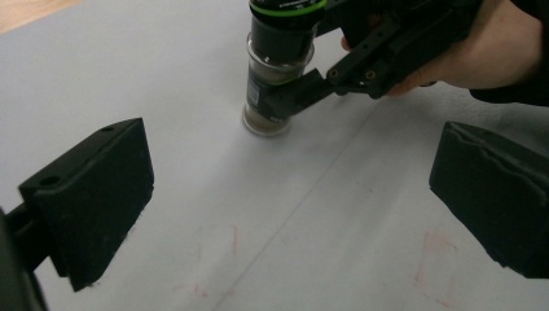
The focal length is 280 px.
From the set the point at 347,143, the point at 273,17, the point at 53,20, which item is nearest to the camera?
the point at 273,17

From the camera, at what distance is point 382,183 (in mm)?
226

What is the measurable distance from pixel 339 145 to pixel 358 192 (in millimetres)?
43

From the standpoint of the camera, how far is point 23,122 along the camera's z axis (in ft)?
0.691

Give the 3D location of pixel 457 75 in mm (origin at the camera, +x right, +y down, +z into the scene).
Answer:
(119, -52, 181)

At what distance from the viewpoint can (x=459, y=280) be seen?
19.6 cm

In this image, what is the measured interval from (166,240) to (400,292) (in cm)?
15.9

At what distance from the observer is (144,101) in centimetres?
23.4

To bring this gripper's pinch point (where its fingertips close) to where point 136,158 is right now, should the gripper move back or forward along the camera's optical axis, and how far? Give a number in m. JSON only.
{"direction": "back", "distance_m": 0.030}

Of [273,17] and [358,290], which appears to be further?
[358,290]

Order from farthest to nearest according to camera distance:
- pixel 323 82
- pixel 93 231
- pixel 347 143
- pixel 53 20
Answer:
pixel 53 20 > pixel 347 143 > pixel 323 82 > pixel 93 231

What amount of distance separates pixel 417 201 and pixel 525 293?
91 mm

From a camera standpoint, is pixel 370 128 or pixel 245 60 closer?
pixel 370 128

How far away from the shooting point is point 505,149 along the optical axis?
0.068 m

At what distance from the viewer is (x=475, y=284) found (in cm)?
19.6

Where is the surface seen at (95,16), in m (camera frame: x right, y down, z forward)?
(-0.176, -0.137, 0.274)

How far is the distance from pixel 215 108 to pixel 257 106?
5.4 centimetres

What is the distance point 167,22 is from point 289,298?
0.276 m

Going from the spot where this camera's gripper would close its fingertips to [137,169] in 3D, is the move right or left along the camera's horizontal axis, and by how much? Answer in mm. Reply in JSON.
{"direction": "left", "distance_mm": 43}

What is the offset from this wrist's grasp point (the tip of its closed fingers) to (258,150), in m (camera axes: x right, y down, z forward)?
(-0.018, 0.001, 0.118)

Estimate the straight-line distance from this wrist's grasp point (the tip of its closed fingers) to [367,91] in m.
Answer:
0.085

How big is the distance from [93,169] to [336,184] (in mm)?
181

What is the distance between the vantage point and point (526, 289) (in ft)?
0.653

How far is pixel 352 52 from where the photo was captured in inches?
6.59

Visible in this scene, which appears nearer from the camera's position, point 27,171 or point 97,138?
point 97,138

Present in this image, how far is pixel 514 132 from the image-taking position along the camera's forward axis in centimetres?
27.5

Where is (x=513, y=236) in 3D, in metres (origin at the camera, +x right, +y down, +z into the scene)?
(0.055, 0.019, 0.064)
